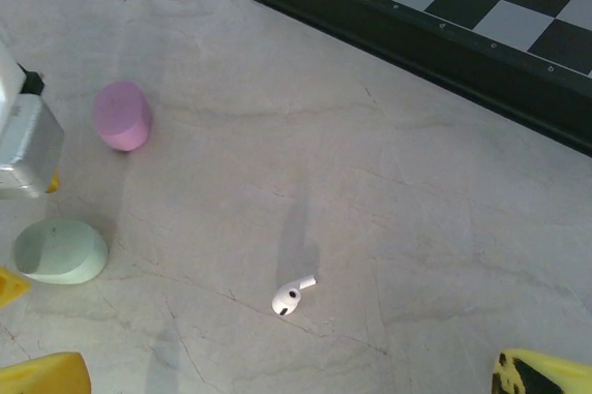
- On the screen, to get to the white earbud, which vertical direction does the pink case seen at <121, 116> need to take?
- Down.
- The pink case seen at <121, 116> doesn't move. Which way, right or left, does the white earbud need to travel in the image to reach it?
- Left.
